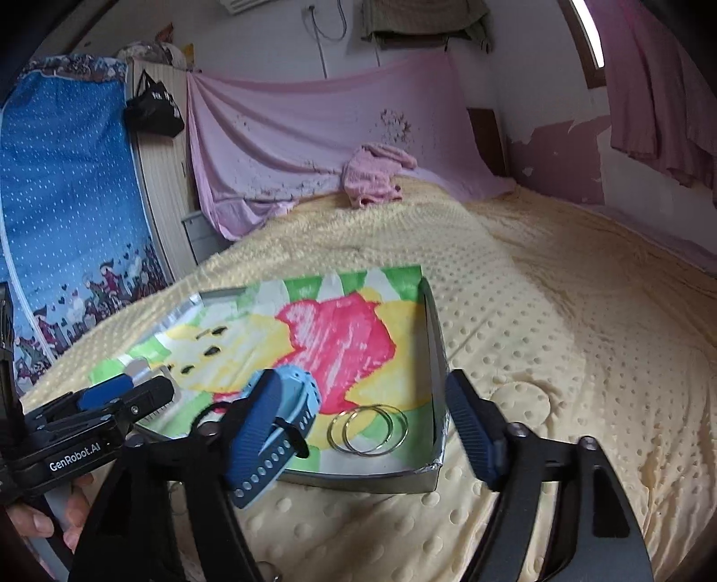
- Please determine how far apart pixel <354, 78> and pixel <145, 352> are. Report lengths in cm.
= 173.6
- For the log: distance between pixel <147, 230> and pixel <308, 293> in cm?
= 116.0
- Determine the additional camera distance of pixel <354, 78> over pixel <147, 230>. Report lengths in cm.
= 28.5
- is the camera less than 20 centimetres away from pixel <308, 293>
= nope
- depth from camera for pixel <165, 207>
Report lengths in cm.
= 112.8
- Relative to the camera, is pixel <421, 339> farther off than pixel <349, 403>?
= yep
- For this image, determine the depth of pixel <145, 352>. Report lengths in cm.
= 27.3
